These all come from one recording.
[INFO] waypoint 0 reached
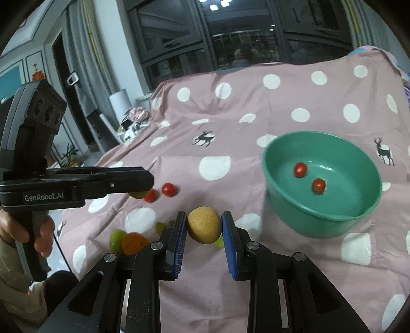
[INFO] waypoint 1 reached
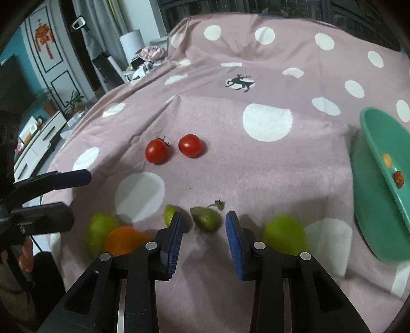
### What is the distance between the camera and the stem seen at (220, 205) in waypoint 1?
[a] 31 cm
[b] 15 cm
[b] 15 cm

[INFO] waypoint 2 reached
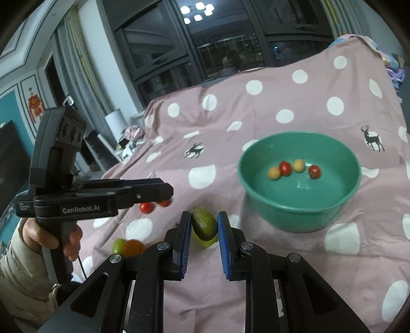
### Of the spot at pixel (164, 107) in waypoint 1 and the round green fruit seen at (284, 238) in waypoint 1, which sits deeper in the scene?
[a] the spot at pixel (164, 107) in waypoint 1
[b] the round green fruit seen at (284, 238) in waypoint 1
[a] the spot at pixel (164, 107) in waypoint 1

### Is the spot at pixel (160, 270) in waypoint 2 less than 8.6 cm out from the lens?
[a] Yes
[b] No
[a] Yes

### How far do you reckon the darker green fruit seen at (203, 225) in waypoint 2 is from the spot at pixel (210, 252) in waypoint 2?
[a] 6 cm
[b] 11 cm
[b] 11 cm

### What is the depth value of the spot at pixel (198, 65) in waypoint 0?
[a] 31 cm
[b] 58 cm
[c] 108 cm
[c] 108 cm

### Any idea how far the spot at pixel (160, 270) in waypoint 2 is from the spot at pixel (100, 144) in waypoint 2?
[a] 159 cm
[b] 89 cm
[a] 159 cm

